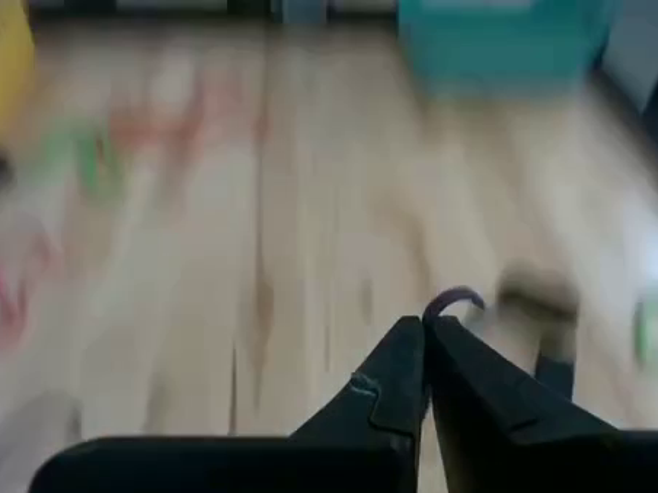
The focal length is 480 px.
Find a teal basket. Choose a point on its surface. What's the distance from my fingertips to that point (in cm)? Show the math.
Where the fingertips would meet: pixel (433, 337), depth ≈ 10.9 cm
Teal basket: pixel (479, 48), depth ≈ 44.0 cm
Forward = object depth - fingertip depth = 44.0 - 10.9 = 33.1 cm
Right of the fingertips ≈ 7.5 cm
Down from the fingertips ≈ -21.3 cm
Straight-line distance = √(forward² + right² + down²) = √(33.1² + 7.5² + (-21.3)²) = 40.1 cm
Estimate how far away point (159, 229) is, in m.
0.339
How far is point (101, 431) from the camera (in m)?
0.245
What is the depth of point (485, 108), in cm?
47.2
